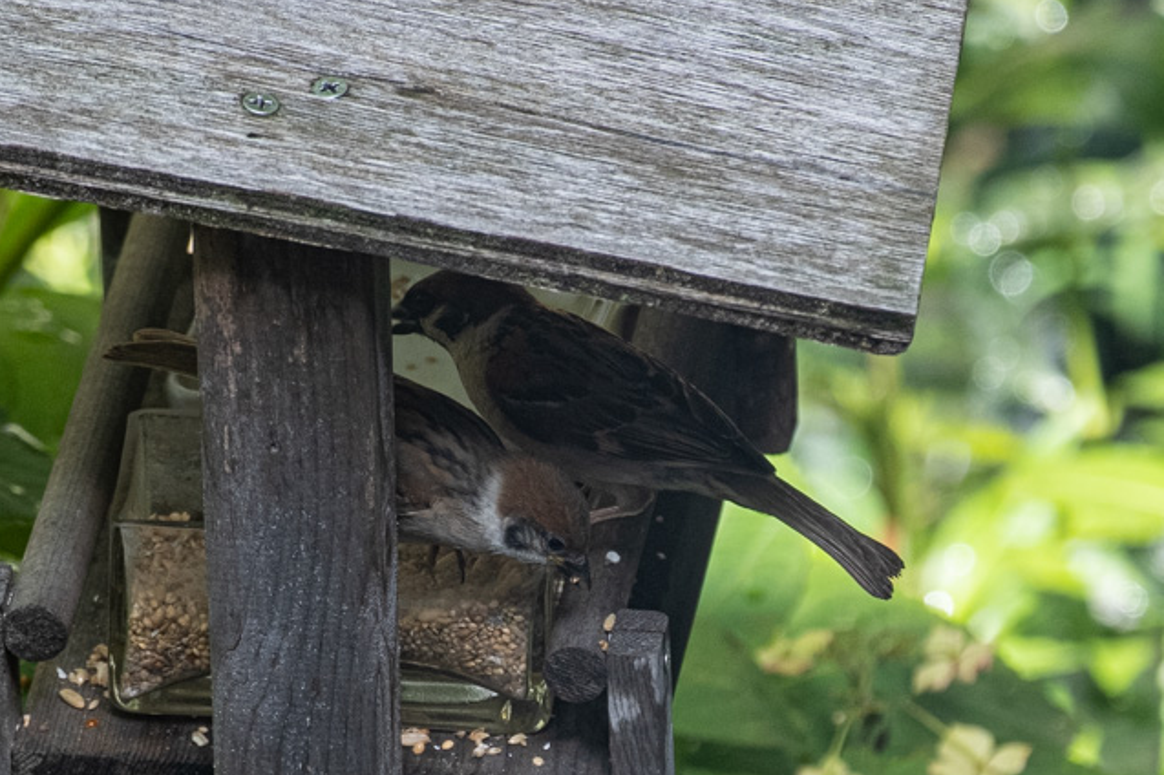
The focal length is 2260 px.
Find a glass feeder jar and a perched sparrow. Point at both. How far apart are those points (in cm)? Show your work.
Glass feeder jar: at (435, 604), depth ≈ 52.4 cm
Perched sparrow: at (613, 412), depth ≈ 52.1 cm
Difference across the image ≈ 6.0 cm
Depth difference = 52.4 - 52.1 = 0.3 cm
Total distance = √(difference across the image² + depth difference²) = √(6.0² + 0.3²) = 6.0 cm
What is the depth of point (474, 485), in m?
0.504
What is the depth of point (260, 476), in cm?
46.0
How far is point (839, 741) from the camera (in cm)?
70.3
